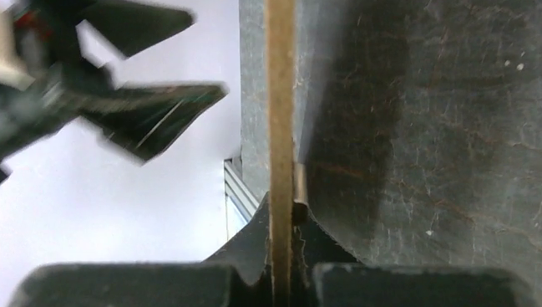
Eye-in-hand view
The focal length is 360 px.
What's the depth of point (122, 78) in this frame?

55.6 centimeters

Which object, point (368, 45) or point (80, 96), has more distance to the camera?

point (368, 45)

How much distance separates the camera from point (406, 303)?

3.1 centimeters

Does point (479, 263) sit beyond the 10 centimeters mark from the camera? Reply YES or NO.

YES

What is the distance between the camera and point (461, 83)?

21.7 centimeters

